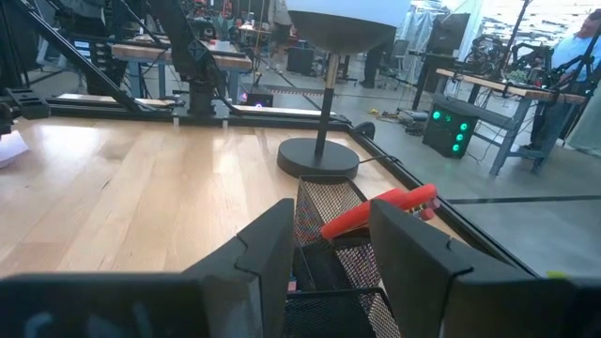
- Is point [583, 236] nearer the camera than point [588, 203] is?
(A) Yes (B) No
- (A)
- Is point [524, 247] or point [457, 159] the nearer one?
(A) point [457, 159] (B) point [524, 247]
- (B)
- How far does point [455, 96] lie from the point of view of this shot?
(A) 13.27 m (B) 6.72 m (C) 3.41 m (D) 26.19 m
- (C)
- What is the depth separation between point [113, 310] and point [25, 266], the farther of the two?
(A) 0.12 m (B) 0.06 m (C) 0.03 m (D) 0.25 m
- (D)
